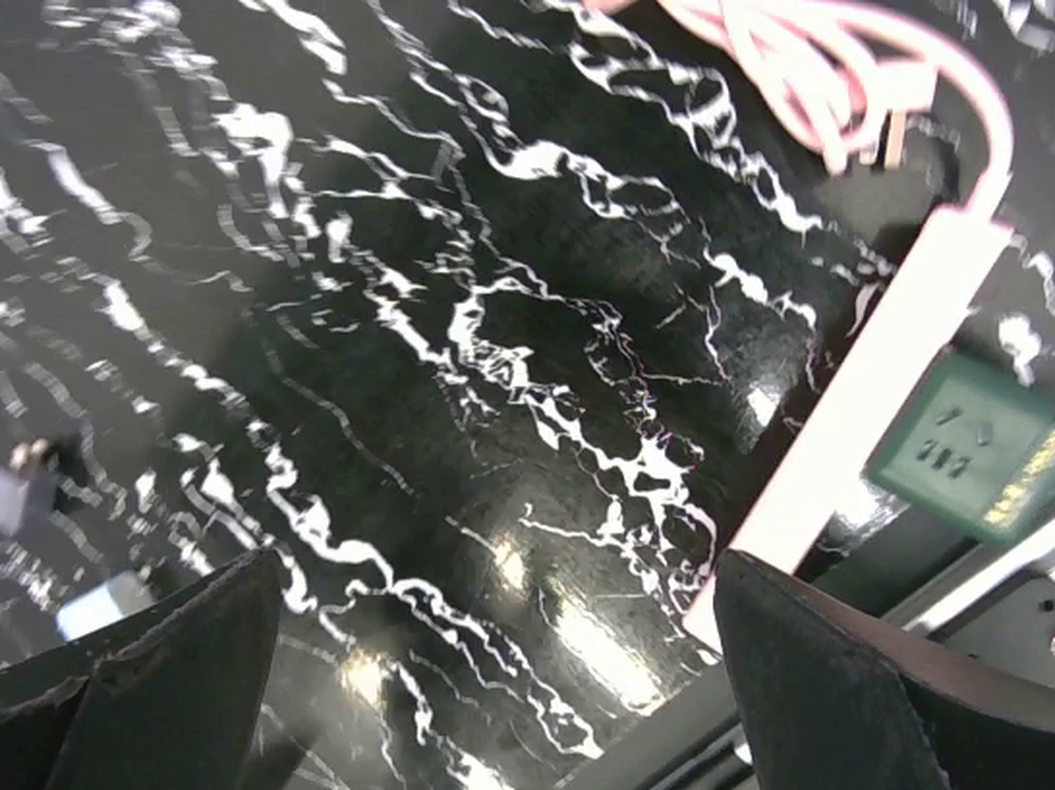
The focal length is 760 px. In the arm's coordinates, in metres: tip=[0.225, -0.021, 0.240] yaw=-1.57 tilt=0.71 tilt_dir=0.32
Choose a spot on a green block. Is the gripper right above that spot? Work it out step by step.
Green block: at (980, 449)
Where the gripper would land: (623, 420)
Offset right in the picture ~ 0.136 m
Offset up in the picture ~ 0.001 m
Picture right, in the arm's axes = (cos(yaw), sin(yaw)) = (cos(-1.57), sin(-1.57)) = (0.001, -1.000)
Picture up, in the arm's axes = (-sin(yaw), cos(yaw)) = (1.000, 0.001)
Move = offset right * picture right + offset up * picture up = 0.136 * (0.001, -1.000) + 0.001 * (1.000, 0.001) = (0.001, -0.136) m
New position = tip + move = (0.225, -0.021) + (0.001, -0.136) = (0.226, -0.157) m
Distance to move = sqrt(0.001**2 + (-0.136)**2) = 0.136 m
Lined up (within 0.02 m)? 0.136 >= 0.02, so no
